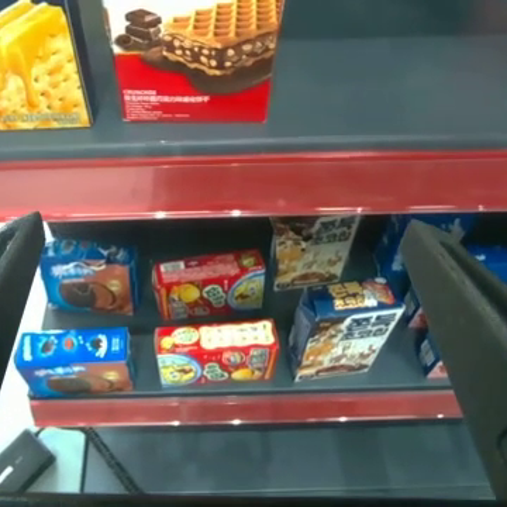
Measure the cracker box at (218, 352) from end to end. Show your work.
Physical size ~ 13.2 cm
Edges: (159, 357), (278, 349)
Size in the image = sqrt((278 - 159)**2 + (357 - 349)**2) = 119 px
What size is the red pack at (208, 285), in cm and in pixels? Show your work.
Physical size ~ 13.7 cm
Edges: (155, 292), (264, 279)
Size in the image = sqrt((264 - 155)**2 + (292 - 279)**2) = 110 px
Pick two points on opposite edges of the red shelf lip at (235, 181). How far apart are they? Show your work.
Physical size ~ 3.6 cm
Edges: (235, 155), (236, 214)
Size in the image = sqrt((236 - 235)**2 + (214 - 155)**2) = 59 px
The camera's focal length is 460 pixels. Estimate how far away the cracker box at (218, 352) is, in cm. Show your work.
Depth = focal length * physical size / size in the image = 460 * 13.2 / 119 = 51.0 cm
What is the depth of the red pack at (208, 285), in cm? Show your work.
Depth = focal length * physical size / size in the image = 460 * 13.7 / 110 = 57.3 cm
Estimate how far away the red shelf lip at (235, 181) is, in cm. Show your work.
Depth = focal length * physical size / size in the image = 460 * 3.6 / 59 = 28.1 cm
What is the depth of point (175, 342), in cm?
50.9
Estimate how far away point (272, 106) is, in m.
0.28
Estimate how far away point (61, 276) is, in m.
0.59
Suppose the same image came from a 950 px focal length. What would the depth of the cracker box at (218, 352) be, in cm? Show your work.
Depth = focal length * physical size / size in the image = 950 * 13.2 / 119 = 105.4 cm
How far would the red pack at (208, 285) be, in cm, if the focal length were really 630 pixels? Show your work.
Depth = focal length * physical size / size in the image = 630 * 13.7 / 110 = 78.5 cm
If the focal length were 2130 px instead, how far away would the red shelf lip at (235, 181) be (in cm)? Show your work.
Depth = focal length * physical size / size in the image = 2130 * 3.6 / 59 = 130.0 cm
